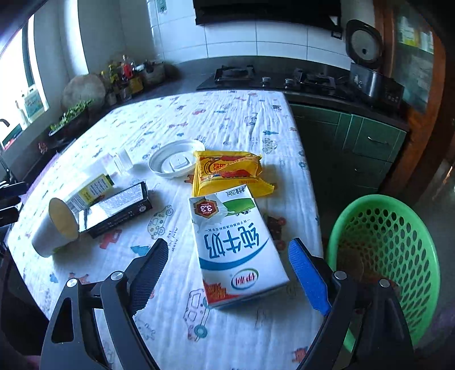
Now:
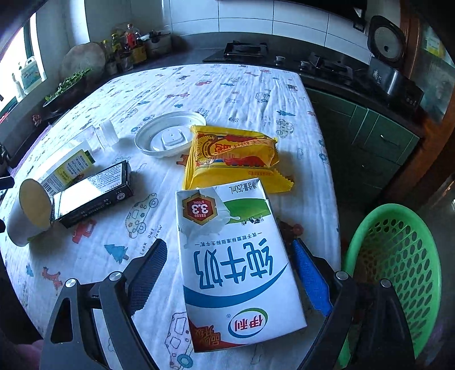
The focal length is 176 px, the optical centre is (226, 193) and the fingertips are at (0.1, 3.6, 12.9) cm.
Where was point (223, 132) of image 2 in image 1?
[219, 154]
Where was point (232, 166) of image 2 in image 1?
[227, 178]
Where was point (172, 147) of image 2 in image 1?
[179, 169]
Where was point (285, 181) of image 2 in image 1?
[267, 185]
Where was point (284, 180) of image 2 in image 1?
[266, 185]
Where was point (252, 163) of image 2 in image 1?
[241, 175]
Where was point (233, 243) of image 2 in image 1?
[230, 227]
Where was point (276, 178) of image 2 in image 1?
[260, 184]
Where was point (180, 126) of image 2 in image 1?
[184, 152]
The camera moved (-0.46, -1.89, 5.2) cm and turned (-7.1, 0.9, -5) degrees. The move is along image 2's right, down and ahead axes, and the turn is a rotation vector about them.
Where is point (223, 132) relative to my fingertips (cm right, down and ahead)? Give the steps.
Match in image 1: (219, 154)
Lens distortion: small
Without the rotation = (219, 154) rotated by (7.1, -0.9, 5) degrees = (220, 130)
Shift in x = 220 - 223 = -3 px, too small to triangulate
Estimated depth ≈ 17.6 cm
Right of the camera ≈ -0.3 cm
Down from the camera ≈ -6.4 cm
Offset = (right, down, depth) - fingertips = (-0.3, -6.4, 17.6) - (0.1, 3.6, 12.9) = (-0.4, -10.0, 4.7) cm
Is that point where the fingertips would close? no
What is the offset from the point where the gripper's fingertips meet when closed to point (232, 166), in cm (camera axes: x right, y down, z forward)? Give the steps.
Match in image 1: (227, 178)
Lens distortion: small
Without the rotation = (227, 178) rotated by (7.1, -0.9, 5) degrees = (227, 156)
Shift in y = 156 - 166 = -10 px
Pixels from centre = 156 - 193 = -37 px
Depth = (focal length × move down - pixels from centre × move ahead) / shift = (176 × (-1.89) - (-37) × 5.2) / (-10) = (-332.64 - (-192.4)) / (-10) = -140.24 / (-10) = 14.0 cm
Right of the camera = (x - centre x) × depth / focal length = (232 - 226) × 14.0 / 176 = 0.5 cm
Down from the camera = (y - centre y) × depth / focal length = (166 - 193) × 14.0 / 176 = -2.1 cm
Offset = (right, down, depth) - fingertips = (0.5, -2.1, 14.0) - (0.1, 3.6, 12.9) = (0.4, -5.7, 1.1) cm
Is that point where the fingertips would close? no
